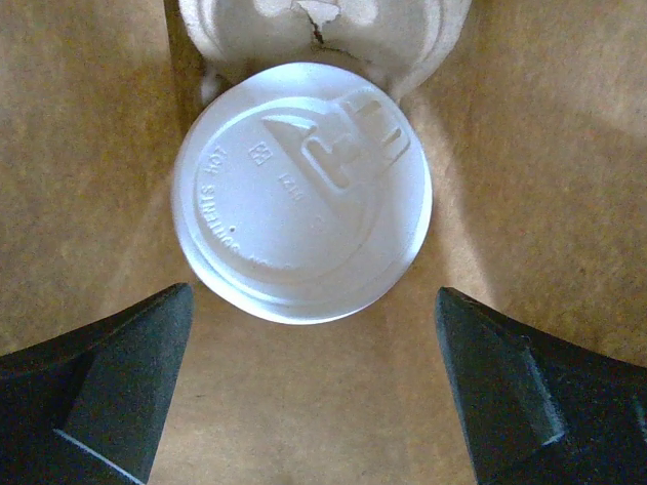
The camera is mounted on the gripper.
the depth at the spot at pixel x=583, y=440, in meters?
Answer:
0.067 m.
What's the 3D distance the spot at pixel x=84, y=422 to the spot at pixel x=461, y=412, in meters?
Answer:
0.101 m.
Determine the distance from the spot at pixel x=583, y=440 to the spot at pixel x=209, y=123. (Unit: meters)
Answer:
0.123 m.
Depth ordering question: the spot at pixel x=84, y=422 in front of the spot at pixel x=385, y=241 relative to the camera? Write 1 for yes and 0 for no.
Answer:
1
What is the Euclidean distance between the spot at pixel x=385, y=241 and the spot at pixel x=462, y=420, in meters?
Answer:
0.059 m.
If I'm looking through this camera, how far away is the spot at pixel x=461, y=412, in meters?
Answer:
0.122 m.
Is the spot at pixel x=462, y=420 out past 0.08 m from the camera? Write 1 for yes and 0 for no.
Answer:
1
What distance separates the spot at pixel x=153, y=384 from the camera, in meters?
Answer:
0.114 m.
